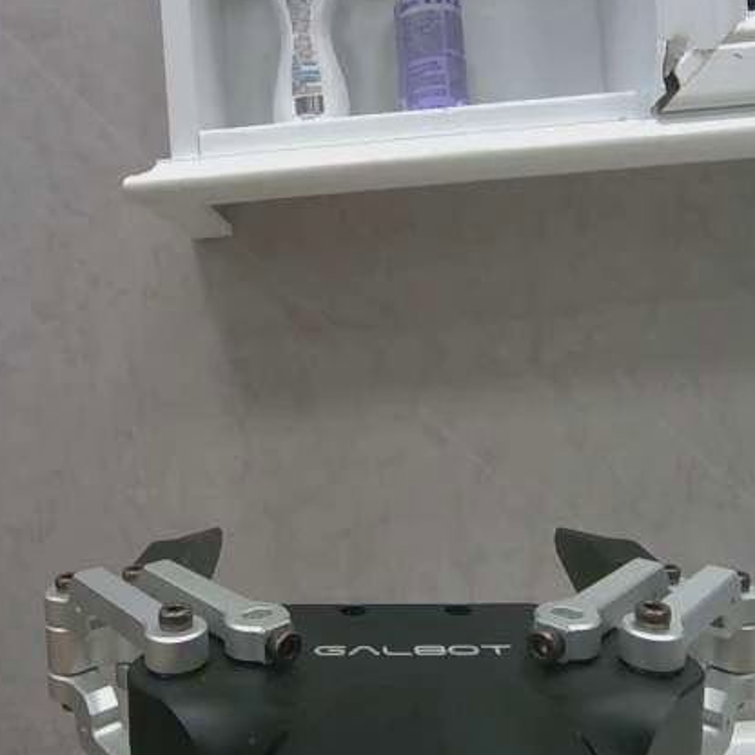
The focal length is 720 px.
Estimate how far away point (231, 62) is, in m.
0.512
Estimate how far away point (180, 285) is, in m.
0.524
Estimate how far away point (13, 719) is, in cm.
53.7
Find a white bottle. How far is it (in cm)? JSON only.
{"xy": [311, 82], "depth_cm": 45.0}
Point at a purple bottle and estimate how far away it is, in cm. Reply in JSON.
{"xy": [429, 13], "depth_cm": 45.2}
